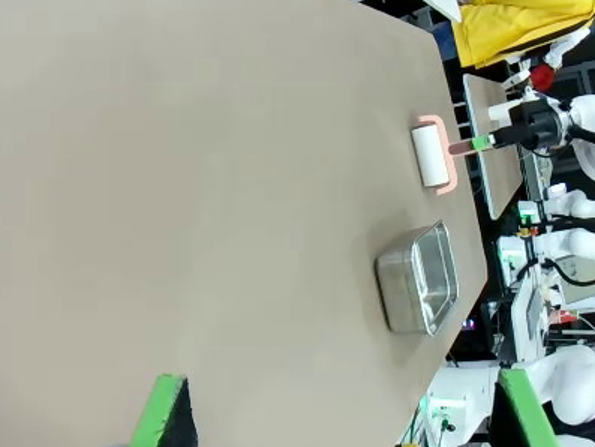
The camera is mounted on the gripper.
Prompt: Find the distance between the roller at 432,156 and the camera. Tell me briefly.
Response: About 89.4 centimeters.

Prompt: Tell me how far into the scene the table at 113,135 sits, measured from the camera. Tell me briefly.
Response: Estimated at 34.8 centimeters.

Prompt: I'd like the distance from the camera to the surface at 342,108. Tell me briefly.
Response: It's roughly 66.6 centimeters from the lens.

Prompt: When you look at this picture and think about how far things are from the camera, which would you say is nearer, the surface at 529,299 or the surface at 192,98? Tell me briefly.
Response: The surface at 192,98 is closer to the camera.

